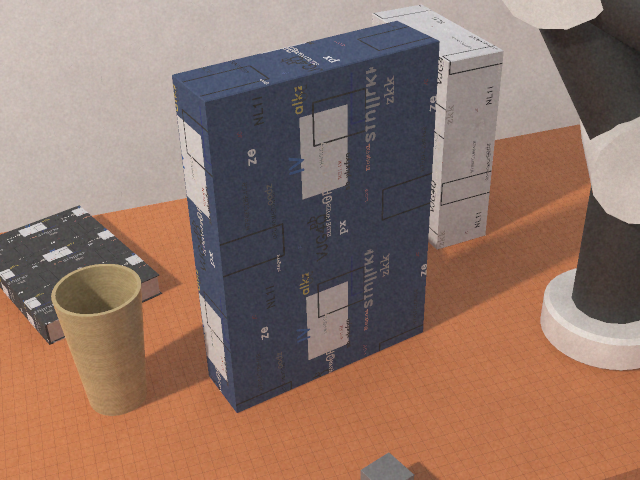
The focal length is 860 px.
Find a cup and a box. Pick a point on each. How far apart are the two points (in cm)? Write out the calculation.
Cup: at (105, 334), depth ≈ 65.5 cm
Box: at (309, 204), depth ≈ 64.6 cm
Gap across the image ≈ 18.3 cm
Depth gap = 65.5 - 64.6 = 0.9 cm
Straight-line distance = √(gap across the image² + depth gap²) = √(18.3² + 0.9²) = 18.3 cm
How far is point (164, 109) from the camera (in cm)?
109.7
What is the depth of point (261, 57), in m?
0.62
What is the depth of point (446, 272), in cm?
87.0
